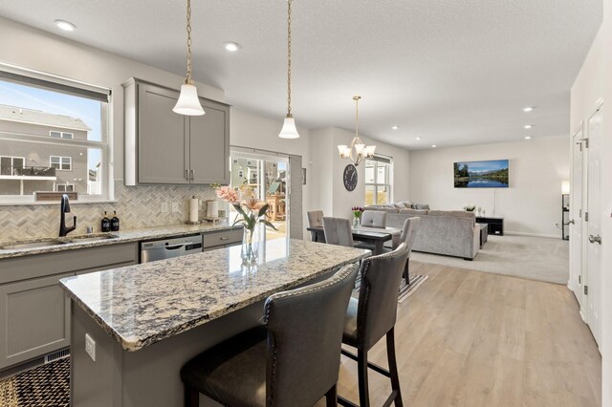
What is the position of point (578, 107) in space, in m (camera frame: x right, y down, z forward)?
(3.19, -1.13, 3.53)

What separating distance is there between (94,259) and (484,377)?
10.2 ft

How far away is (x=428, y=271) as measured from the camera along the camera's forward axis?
16.0 ft

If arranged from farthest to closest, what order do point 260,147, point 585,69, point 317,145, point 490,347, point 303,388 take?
point 317,145
point 260,147
point 585,69
point 490,347
point 303,388

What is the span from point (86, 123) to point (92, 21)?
3.26 feet

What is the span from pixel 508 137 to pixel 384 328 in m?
8.15

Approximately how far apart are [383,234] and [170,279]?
3089mm

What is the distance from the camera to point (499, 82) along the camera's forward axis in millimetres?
3904

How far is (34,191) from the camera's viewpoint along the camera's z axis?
270cm

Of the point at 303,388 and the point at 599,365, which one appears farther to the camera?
the point at 599,365

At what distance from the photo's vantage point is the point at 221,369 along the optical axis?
1128 millimetres

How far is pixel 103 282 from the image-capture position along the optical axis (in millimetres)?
1372

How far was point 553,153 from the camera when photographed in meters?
8.05

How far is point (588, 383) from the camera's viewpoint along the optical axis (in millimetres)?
2086

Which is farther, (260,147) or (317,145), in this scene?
(317,145)

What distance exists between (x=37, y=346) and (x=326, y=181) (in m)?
5.19

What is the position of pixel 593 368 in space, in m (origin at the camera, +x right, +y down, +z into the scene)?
(2.15, 1.23, 2.25)

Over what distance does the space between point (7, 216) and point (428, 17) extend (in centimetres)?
384

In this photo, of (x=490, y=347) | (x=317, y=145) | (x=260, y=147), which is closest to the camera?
(x=490, y=347)

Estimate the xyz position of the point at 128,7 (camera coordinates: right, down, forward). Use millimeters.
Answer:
(-1370, -1518, 2322)

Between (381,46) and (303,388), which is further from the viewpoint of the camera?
(381,46)

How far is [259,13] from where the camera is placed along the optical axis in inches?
95.0

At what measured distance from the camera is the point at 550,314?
3.20 metres
